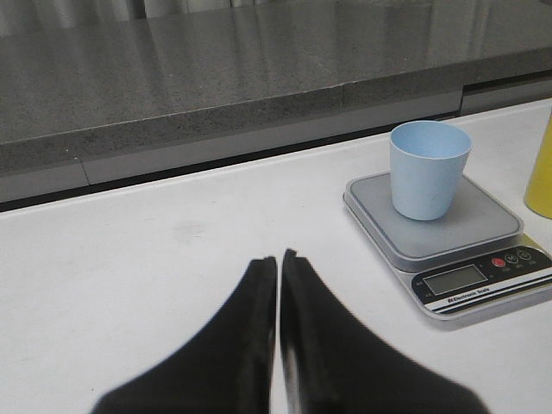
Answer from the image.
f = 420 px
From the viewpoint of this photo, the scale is 41 centimetres away.
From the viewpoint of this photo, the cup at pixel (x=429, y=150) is 44 centimetres away.
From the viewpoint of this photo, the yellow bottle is 48 centimetres away.
